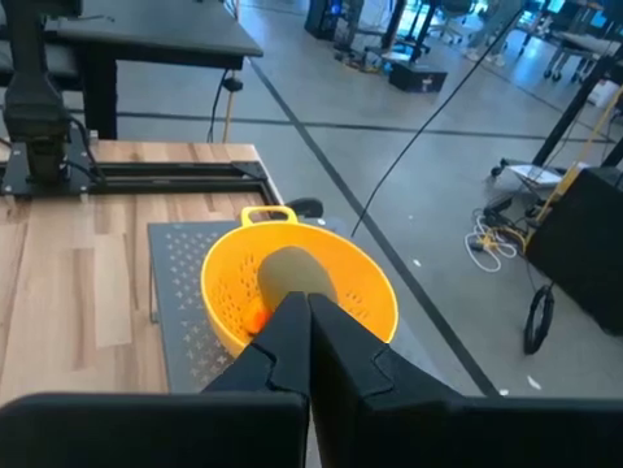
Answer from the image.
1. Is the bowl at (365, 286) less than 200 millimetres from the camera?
Nope
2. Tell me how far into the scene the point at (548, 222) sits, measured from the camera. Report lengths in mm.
About 2364 millimetres.
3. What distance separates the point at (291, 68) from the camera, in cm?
Roughly 418.4 centimetres.
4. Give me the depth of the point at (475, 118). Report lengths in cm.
Close to 423.3 centimetres.
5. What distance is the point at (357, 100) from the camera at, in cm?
It's about 391.9 centimetres away.
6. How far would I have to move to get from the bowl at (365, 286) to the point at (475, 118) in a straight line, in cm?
They're about 431.4 centimetres apart.
